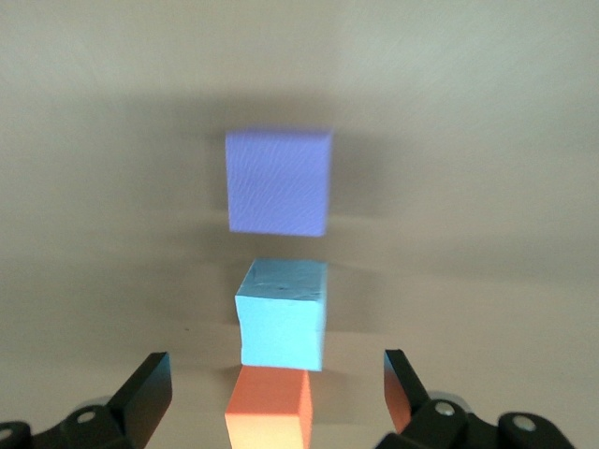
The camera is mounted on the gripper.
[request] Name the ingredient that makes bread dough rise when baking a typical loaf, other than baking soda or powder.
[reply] Yeast
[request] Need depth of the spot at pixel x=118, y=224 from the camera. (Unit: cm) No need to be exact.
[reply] 31 cm
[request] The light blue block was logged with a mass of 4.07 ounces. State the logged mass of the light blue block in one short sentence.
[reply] The light blue block's logged mass is 4.07 ounces.
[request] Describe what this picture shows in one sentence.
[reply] Three coloured blocks are lined up in front of a gripper's two black fingers, against a plain beige surface.
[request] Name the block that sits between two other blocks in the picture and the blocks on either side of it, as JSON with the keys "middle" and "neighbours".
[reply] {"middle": "light blue block", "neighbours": ["purple block", "orange block"]}
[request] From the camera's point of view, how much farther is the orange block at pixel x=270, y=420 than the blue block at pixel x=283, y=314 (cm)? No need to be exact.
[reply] 4 cm
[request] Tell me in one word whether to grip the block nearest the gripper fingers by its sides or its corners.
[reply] Sides
